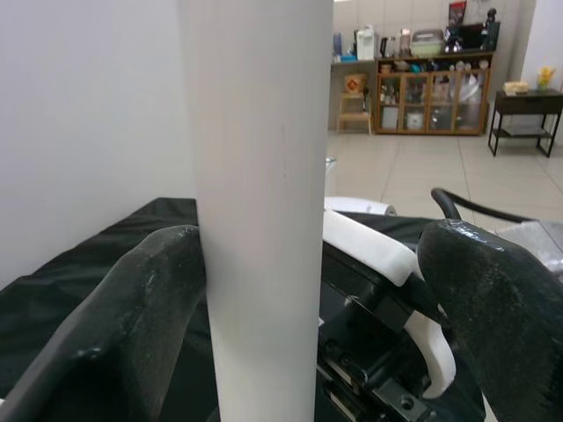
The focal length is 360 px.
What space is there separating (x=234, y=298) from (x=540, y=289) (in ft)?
0.209

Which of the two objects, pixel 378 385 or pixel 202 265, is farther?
pixel 378 385

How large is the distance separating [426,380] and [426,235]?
0.265 feet

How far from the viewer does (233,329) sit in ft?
0.304

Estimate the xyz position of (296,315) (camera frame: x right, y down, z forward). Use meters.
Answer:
(0.004, 0.027, 0.091)

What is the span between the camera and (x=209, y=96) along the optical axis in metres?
0.073

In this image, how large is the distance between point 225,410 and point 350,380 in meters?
0.056

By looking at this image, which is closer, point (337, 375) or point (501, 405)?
point (501, 405)

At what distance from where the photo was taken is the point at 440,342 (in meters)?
0.135

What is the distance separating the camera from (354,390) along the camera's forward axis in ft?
0.474

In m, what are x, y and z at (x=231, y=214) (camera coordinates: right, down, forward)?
(-0.011, 0.001, 0.080)

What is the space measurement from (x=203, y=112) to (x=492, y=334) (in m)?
0.074

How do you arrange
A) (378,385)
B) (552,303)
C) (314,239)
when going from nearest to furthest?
(552,303)
(314,239)
(378,385)

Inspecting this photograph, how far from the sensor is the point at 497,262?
7.0 centimetres

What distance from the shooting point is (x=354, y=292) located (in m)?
0.121

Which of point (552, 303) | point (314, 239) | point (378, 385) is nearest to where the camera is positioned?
point (552, 303)

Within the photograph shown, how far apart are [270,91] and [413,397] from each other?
0.410 ft

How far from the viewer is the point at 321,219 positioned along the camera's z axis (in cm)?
9.0

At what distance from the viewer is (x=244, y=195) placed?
7.8 cm

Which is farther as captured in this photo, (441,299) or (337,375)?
(337,375)

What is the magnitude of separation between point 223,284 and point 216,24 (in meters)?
0.058

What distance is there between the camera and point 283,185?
7.8cm

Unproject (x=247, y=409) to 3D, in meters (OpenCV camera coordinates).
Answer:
(-0.009, 0.056, 0.100)
